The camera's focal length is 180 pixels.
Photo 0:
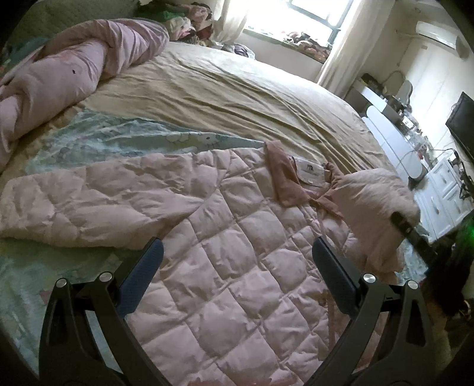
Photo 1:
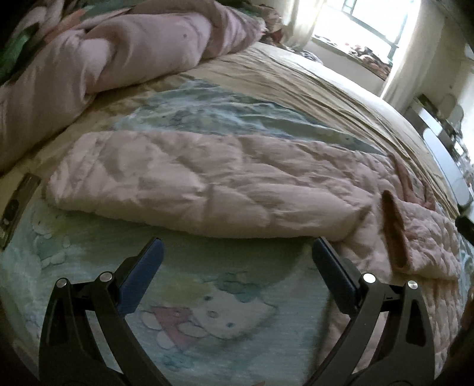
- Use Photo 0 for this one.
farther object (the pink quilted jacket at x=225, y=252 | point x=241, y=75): Point x=241, y=75
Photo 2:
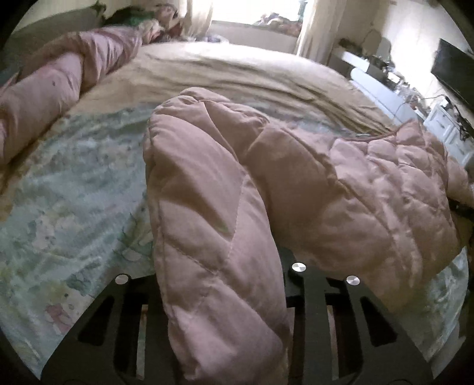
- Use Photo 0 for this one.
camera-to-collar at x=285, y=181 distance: 35.8 cm
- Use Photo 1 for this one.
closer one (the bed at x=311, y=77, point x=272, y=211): Point x=272, y=211
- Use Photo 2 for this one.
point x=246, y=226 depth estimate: 8.1 cm
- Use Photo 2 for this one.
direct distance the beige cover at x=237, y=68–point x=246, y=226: 76.1 cm
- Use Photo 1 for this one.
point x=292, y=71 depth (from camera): 69.5 cm
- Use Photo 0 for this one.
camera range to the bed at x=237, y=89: 67.1 cm
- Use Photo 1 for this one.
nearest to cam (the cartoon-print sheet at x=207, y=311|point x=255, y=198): The cartoon-print sheet at x=207, y=311
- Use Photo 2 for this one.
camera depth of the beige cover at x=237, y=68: 64.1 cm
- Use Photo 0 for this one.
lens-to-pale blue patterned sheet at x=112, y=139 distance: 34.5 cm
